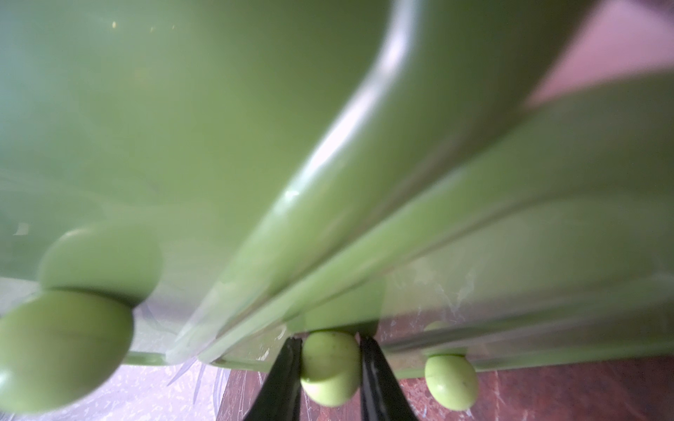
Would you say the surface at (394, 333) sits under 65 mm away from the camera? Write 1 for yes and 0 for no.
0
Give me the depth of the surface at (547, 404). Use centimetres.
11.7 cm
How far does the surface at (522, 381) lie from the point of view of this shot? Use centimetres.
12.8 cm
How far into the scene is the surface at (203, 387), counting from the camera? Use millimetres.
568 mm
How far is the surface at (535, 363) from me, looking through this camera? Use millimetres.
113 mm
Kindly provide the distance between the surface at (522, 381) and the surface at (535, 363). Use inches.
0.9 in
